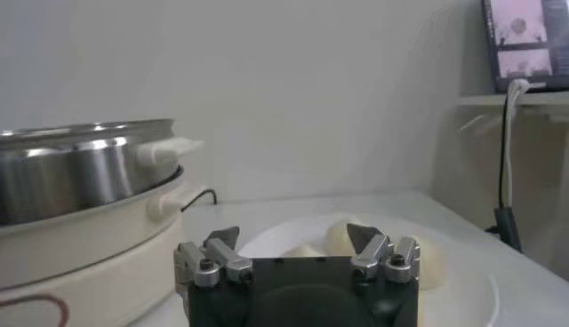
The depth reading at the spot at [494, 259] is 43.4 cm.
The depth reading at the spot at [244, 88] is 66.3 cm.
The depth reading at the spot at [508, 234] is 52.7 cm.
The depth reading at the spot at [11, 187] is 23.7 cm.
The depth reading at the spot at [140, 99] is 64.6 cm.
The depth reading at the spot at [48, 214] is 25.1 cm.
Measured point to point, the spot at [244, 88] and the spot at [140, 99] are 23.1 cm apart.
